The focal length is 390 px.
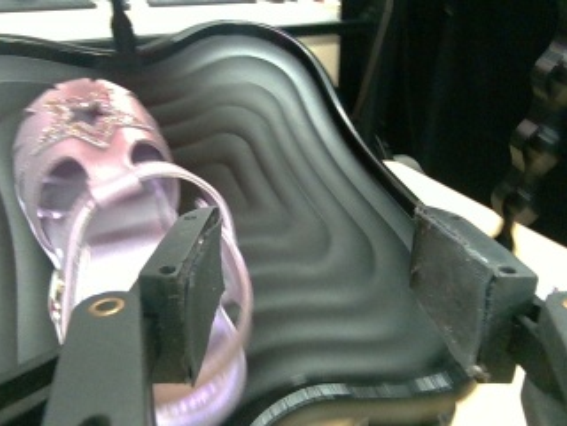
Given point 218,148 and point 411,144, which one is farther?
point 411,144

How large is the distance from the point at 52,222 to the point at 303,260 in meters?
0.129

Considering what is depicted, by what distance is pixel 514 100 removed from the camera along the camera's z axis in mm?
1167

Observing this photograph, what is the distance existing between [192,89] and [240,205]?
0.093 metres

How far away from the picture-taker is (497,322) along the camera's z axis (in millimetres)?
76

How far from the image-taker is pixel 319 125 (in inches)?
11.11

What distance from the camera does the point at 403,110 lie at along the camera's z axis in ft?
5.724

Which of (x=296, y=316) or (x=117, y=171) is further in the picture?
(x=296, y=316)

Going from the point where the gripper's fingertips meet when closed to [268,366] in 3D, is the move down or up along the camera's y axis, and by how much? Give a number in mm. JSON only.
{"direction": "down", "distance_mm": 64}

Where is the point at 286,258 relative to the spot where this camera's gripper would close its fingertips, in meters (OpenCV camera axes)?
(-0.006, 0.019, 0.110)

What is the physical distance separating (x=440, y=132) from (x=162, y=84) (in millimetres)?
1471

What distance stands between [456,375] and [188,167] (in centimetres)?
19.0

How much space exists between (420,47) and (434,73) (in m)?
0.134

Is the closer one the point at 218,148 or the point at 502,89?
the point at 218,148

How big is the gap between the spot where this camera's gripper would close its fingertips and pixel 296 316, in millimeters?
97

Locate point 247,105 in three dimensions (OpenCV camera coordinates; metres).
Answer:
(-0.026, -0.077, 0.277)

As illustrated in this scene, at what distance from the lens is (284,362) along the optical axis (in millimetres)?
180

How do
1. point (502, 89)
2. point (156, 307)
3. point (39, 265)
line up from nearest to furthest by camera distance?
point (156, 307) → point (39, 265) → point (502, 89)

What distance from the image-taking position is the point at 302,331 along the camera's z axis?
193mm

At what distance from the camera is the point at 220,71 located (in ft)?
0.917

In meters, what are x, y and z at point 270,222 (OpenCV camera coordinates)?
(-0.008, 0.006, 0.238)

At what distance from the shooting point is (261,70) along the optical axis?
292 millimetres

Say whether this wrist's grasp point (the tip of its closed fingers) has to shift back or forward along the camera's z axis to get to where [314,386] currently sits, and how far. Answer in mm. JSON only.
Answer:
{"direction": "forward", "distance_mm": 55}

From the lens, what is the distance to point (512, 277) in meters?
0.072

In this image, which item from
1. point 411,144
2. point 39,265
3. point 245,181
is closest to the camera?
point 39,265

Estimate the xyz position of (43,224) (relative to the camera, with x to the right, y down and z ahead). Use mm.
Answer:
(-108, 5, 169)

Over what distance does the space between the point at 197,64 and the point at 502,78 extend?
1221 mm
